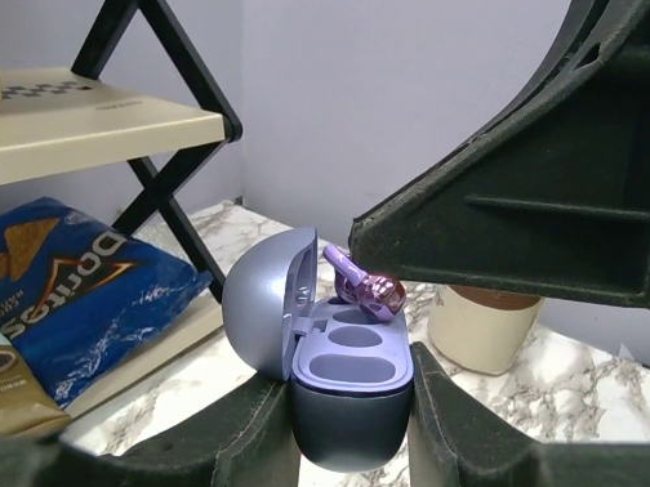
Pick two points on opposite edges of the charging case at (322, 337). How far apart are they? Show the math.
Real size ≈ 5.5 cm
Opposite edges: (259, 242), (397, 451)
Apparent size = √((397 - 259)² + (451 - 242)²) = 250 px
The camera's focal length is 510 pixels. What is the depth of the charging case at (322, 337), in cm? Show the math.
Distance = focal length · real size / apparent size = 510 · 5.5 / 250 = 11.2 cm
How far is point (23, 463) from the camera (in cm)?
3.4
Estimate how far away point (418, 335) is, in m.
0.596
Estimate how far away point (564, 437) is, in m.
0.482
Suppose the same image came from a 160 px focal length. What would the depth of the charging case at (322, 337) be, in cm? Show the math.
Distance = focal length · real size / apparent size = 160 · 5.5 / 250 = 3.5 cm
